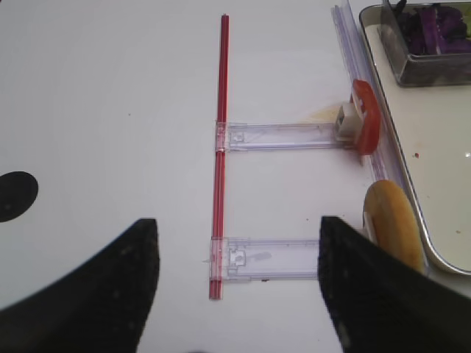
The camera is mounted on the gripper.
How far to go forward till I'm level with the red strip at column 219, row 170? Use centimetres. Roughly is fine. Return JSON.
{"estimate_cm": 25}
Looking at the gripper, is the red strip at column 219, row 170 off to its left or its right? Return JSON.
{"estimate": "left"}
